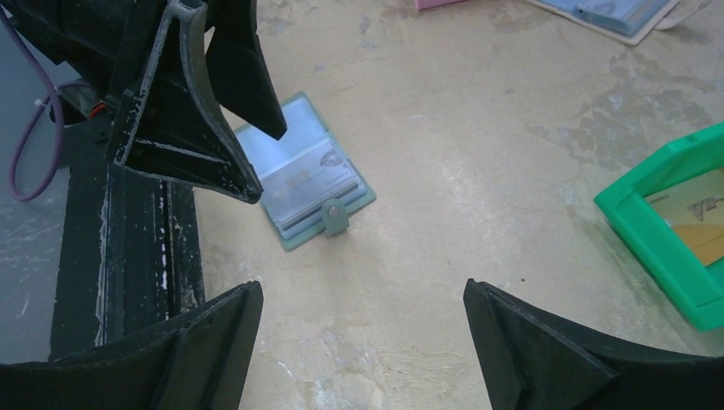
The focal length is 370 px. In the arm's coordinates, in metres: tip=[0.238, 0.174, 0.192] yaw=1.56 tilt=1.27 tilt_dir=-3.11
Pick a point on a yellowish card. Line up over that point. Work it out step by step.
Yellowish card: at (687, 204)
Spot straight below the gripper: (392, 365)
Offset right in the picture ≈ 0.266 m
Offset up in the picture ≈ 0.120 m
Picture right, in the arm's axes = (cos(yaw), sin(yaw)) = (cos(1.56), sin(1.56)) = (0.011, 1.000)
Picture up, in the arm's axes = (-sin(yaw), cos(yaw)) = (-1.000, 0.011)
Move = offset right × picture right + offset up × picture up = 0.266 × (0.011, 1.000) + 0.120 × (-1.000, 0.011) = (-0.117, 0.267) m
Goal = tip + move = (0.238, 0.174) + (-0.117, 0.267) = (0.121, 0.441) m
Distance to move = √((-0.117)² + 0.267²) = 0.292 m
Lined up to begin with (within 0.02 m)? 0.292 ≥ 0.02, so no
